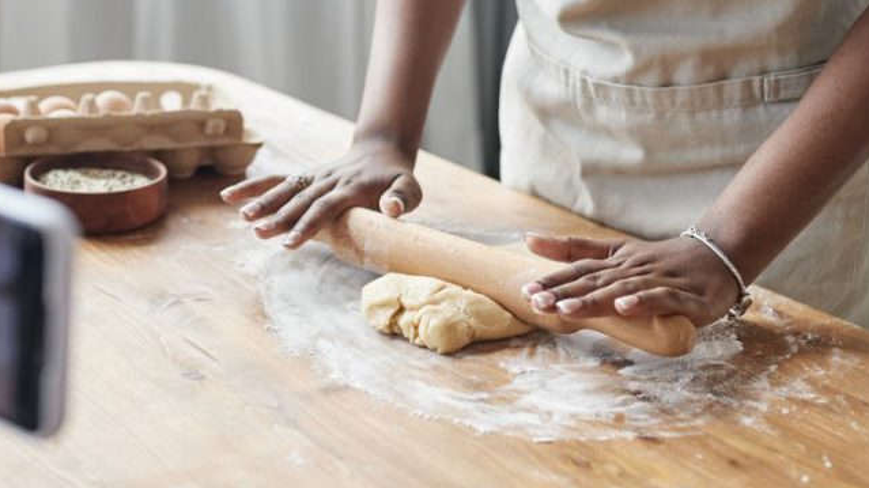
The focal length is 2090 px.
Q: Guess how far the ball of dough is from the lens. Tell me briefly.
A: Depth: 161 cm.
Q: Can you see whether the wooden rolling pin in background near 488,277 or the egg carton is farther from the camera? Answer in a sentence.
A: I'd go with the egg carton.
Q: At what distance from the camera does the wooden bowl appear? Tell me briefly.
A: 181 cm.
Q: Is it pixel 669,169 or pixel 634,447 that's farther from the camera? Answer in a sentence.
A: The more distant is pixel 669,169.
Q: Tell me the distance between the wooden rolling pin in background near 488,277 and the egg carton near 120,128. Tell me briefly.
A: Around 43 cm, point to point.
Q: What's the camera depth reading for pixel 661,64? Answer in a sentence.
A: Pixel 661,64 sits about 188 cm away.
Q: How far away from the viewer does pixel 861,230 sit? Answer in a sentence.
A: It's about 188 cm away.
